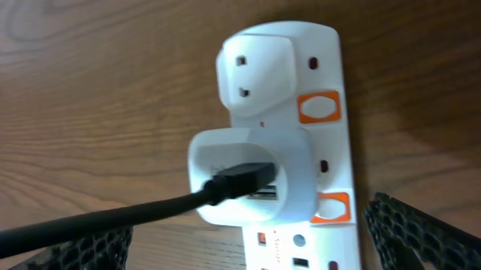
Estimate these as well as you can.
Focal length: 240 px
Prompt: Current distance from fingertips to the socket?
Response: 0.064m

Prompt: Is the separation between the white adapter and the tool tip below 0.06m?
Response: yes

